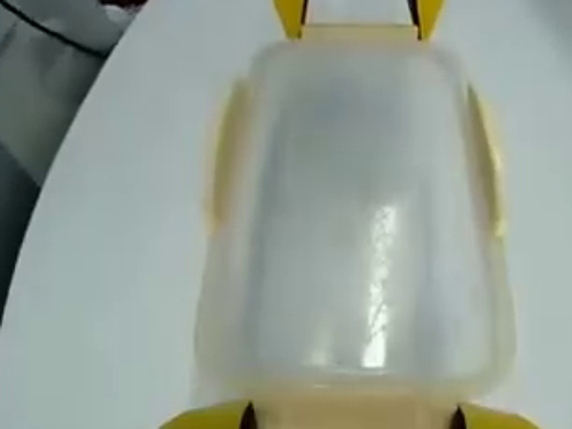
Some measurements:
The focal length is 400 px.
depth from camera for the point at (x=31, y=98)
0.309 meters
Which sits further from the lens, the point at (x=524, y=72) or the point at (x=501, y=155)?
the point at (x=524, y=72)
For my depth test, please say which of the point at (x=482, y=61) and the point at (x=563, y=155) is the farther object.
the point at (x=482, y=61)
